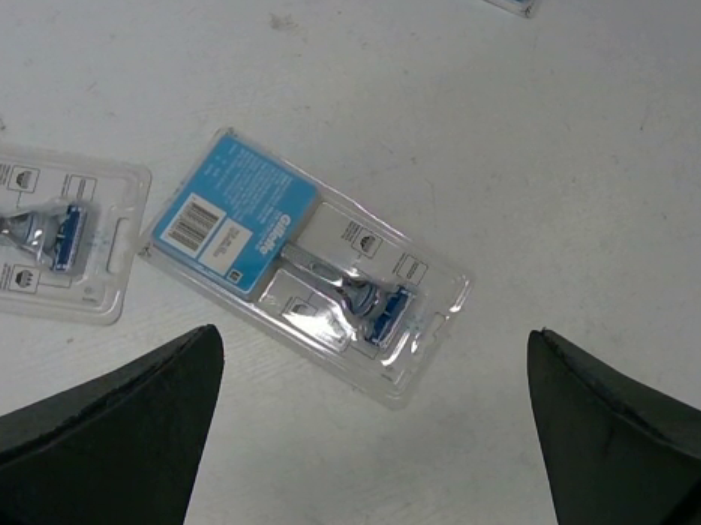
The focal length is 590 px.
Query: The point at (35, 195) — depth? Give it in inches.
Result: 14.9 inches
Query: what depth is the point at (98, 68) at
Give it in inches.
Result: 15.8 inches
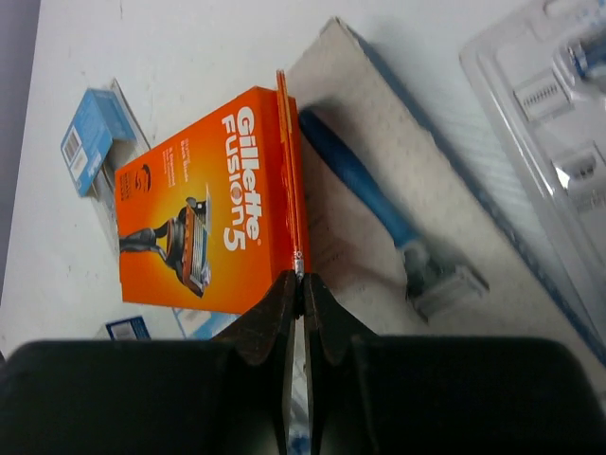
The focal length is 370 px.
Query: The point at (100, 264) — depth? Give it in inches.
Result: 15.0 inches
Query: what depth is the point at (533, 85) at
Give it in inches.
Result: 6.2 inches
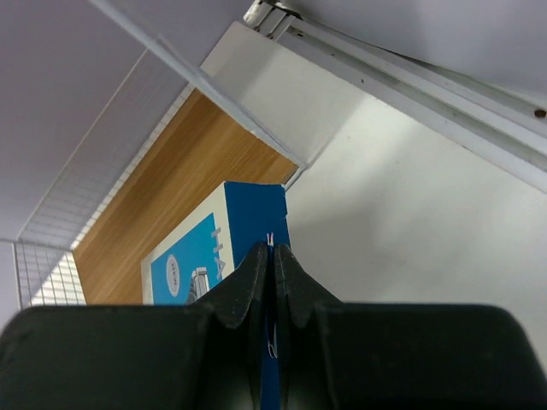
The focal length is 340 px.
Query: The point at (477, 80) — depth? Give it in inches.
Result: 9.7 inches
Query: what depth is the point at (58, 67) at
Give it in inches.
Result: 13.0 inches
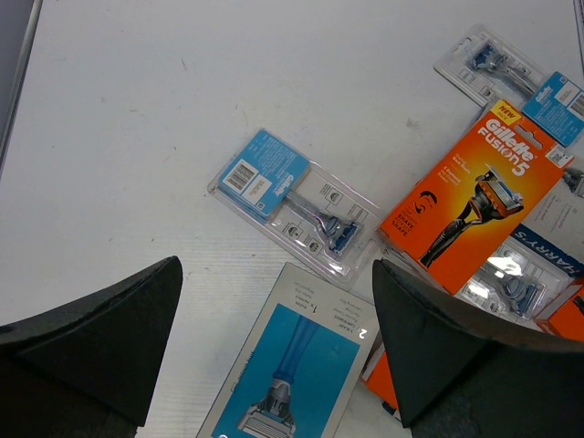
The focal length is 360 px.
Query: The point at (151, 392) — depth? Give it in inches.
Result: 4.6 inches
Query: what depth is the point at (265, 46) at
Give it in inches.
Result: 18.1 inches
